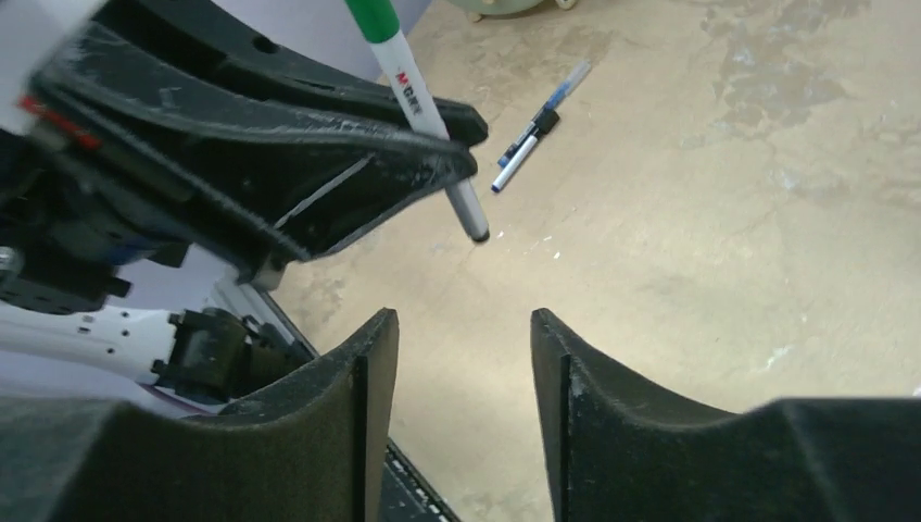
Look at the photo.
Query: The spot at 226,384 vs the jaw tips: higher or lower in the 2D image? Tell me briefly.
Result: In the 2D image, the spot at 226,384 appears lower than the jaw tips.
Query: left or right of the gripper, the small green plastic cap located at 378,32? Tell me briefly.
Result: It's left for the small green plastic cap located at 378,32.
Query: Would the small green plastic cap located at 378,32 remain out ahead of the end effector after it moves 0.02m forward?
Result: yes
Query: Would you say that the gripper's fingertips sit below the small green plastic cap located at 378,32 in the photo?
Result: Yes.
